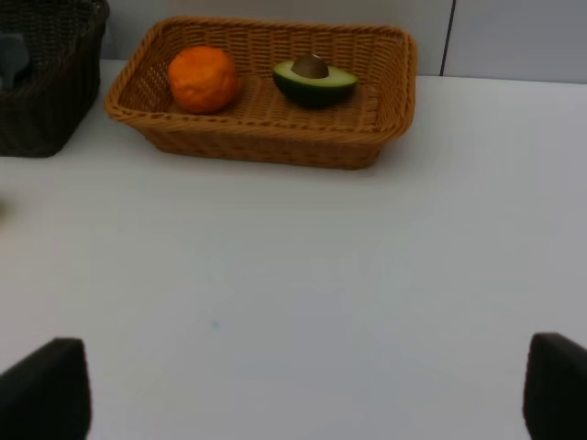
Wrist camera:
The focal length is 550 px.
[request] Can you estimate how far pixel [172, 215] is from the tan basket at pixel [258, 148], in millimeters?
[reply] 104 mm
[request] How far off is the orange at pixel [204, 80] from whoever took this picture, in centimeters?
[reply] 56.3 cm
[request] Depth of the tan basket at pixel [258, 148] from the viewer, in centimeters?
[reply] 53.6 cm
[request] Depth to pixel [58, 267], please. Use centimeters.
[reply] 48.3 cm
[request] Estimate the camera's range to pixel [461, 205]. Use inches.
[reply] 20.2 in
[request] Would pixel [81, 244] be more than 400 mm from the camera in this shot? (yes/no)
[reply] Yes
